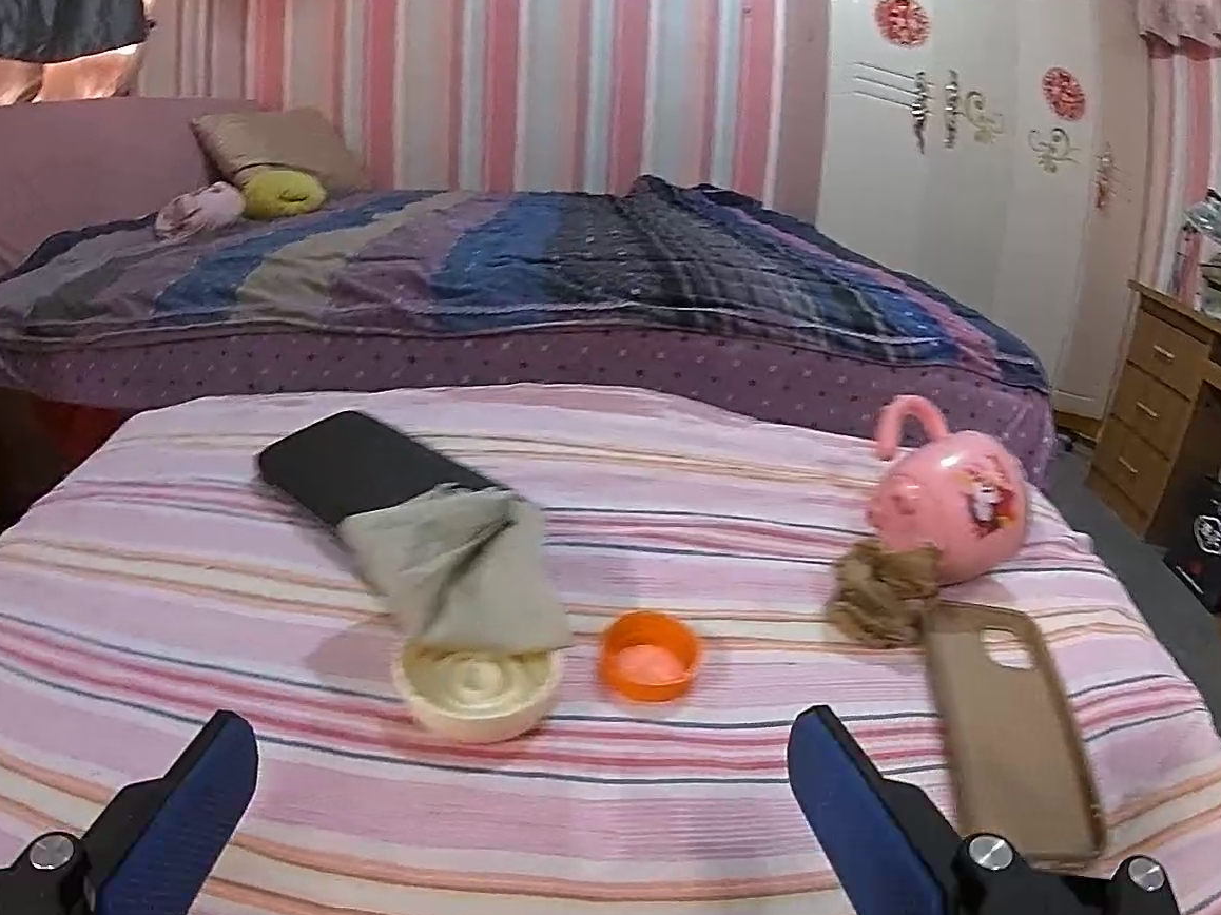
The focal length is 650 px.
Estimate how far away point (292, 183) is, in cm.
163.0
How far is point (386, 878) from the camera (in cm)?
17.4
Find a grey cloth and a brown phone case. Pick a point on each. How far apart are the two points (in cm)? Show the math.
Grey cloth: at (457, 570), depth ≈ 25.0 cm
Brown phone case: at (1013, 741), depth ≈ 20.4 cm
Offset in the image plane ≈ 24.1 cm
Depth offset = 25.0 - 20.4 = 4.6 cm
Total distance = √(offset in the image plane² + depth offset²) = √(24.1² + 4.6²) = 24.5 cm
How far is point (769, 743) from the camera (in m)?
0.22
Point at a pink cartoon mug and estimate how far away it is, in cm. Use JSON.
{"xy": [954, 494], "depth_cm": 26.6}
